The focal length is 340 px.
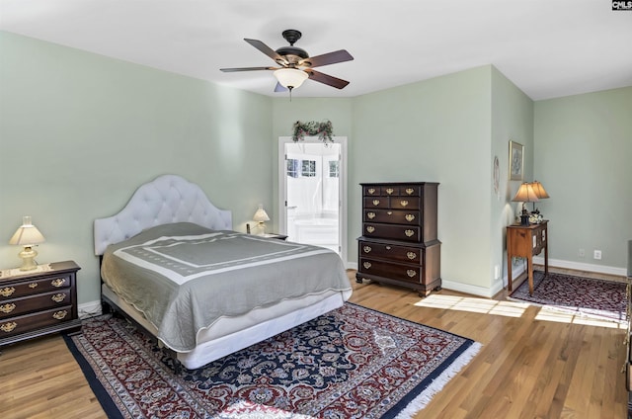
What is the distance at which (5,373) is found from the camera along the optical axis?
2.46 m

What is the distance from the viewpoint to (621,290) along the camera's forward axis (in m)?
4.30

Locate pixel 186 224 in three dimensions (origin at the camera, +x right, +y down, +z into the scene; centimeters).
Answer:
(-157, 18, 414)

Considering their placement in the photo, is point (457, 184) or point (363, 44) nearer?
point (363, 44)

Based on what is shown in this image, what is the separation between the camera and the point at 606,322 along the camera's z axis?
3.29 metres

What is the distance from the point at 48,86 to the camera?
10.9ft

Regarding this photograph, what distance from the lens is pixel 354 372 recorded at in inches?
96.2

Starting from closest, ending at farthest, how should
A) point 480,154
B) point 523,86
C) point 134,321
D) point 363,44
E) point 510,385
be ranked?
point 510,385, point 134,321, point 363,44, point 480,154, point 523,86

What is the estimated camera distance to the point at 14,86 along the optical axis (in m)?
3.14

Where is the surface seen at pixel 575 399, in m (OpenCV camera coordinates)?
(1.59, 1.17, 2.11)

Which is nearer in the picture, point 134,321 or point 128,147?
point 134,321

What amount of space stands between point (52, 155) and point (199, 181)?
1.60 meters

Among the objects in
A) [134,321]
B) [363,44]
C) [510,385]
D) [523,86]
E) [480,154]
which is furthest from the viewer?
[523,86]

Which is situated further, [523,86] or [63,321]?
[523,86]

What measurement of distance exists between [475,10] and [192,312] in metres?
3.07

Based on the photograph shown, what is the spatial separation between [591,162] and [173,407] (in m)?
6.26

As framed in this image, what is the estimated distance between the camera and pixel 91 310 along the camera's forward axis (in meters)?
3.59

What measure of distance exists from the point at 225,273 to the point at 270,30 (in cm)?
213

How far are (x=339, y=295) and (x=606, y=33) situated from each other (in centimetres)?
345

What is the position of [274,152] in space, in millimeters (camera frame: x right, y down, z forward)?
(-664, -899, 5430)

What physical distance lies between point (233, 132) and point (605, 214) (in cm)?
565

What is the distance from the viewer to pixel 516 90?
4.86m

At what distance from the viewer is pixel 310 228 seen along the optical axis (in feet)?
23.4
